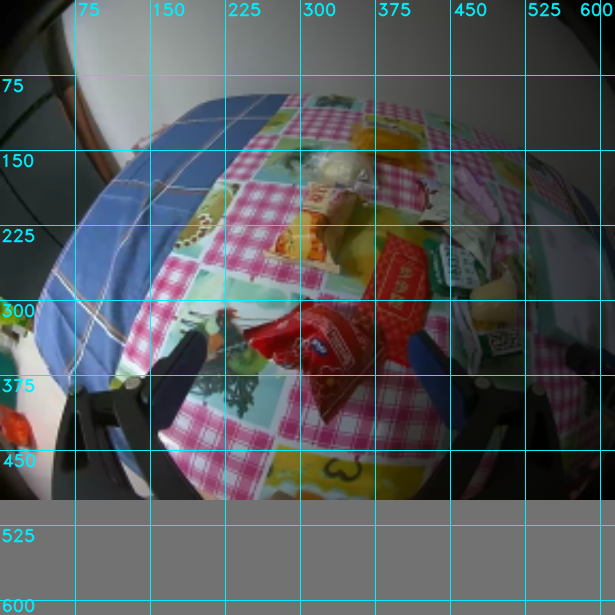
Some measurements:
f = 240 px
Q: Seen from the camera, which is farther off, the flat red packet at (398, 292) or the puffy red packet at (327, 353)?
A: The flat red packet.
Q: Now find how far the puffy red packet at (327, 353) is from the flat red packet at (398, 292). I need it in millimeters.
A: 89 millimetres.
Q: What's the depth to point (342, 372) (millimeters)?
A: 130 millimetres.
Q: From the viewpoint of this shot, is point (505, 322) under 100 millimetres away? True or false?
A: False.
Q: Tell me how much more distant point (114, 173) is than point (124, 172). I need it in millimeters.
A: 626 millimetres.
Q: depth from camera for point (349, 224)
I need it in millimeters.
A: 240 millimetres.
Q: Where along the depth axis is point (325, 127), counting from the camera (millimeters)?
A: 350 millimetres.
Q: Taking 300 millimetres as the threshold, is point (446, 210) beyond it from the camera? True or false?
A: False.
